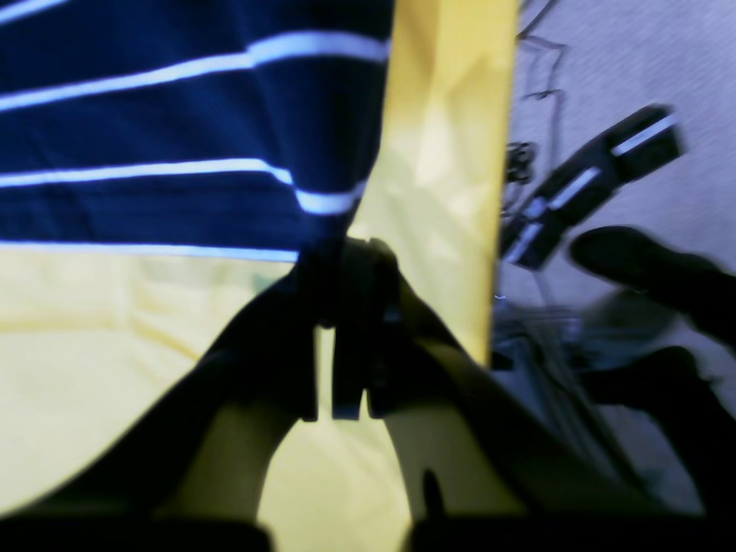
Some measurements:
- So how far is the cloth at [145, 114] from the spot at [97, 248]? No need to be exact.
- Around 7 cm
- What is the range offset of the spot at [57, 464] behind the cloth at [145, 114]? No need to be exact.
- Around 10 cm
- How long would a straight line from the spot at [57, 464] to the spot at [50, 366] be? No need to be exact.
- Around 9 cm
- Find the depth of the spot at [417, 110]. No need to be exact.
- Around 17 cm
- Between the spot at [417, 110] and the spot at [60, 277], what's the distance? No need to be exact.
- Around 19 cm
